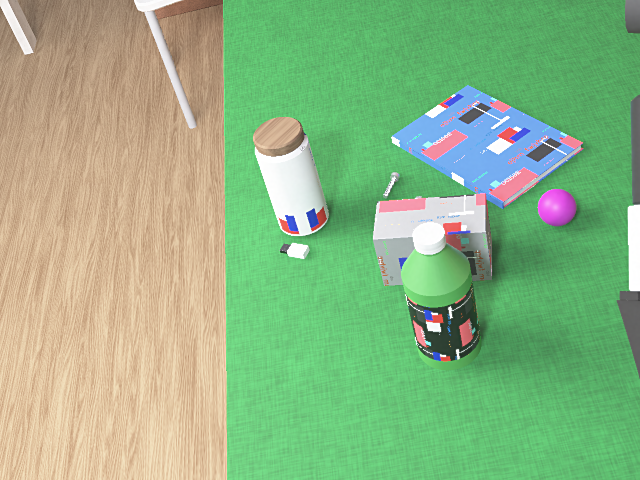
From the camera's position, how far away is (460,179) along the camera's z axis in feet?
3.837

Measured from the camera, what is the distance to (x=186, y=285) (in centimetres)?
253.5

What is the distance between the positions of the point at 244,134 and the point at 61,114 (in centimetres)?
211.3

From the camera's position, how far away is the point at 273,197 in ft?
3.710

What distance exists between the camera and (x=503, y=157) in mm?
1177

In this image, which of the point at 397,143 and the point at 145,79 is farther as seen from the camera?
the point at 145,79

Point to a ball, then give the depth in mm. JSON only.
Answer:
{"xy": [557, 207], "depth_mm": 1058}

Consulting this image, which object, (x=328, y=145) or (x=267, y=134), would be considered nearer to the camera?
(x=267, y=134)

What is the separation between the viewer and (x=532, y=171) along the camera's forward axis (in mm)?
1148

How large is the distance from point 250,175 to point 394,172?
0.667 feet

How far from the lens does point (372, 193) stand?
1198 mm

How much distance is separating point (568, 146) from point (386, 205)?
0.265m

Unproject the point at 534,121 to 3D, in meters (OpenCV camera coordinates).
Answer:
(0.275, -0.152, 1.214)

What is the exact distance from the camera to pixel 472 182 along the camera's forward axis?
3.795ft

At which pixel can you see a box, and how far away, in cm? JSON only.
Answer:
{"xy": [445, 211], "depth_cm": 103.4}

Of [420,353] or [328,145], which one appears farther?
[328,145]

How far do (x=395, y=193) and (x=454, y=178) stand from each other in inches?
2.97

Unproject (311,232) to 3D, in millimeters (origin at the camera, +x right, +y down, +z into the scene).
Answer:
(-10, -9, 1159)

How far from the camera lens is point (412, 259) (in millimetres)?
907
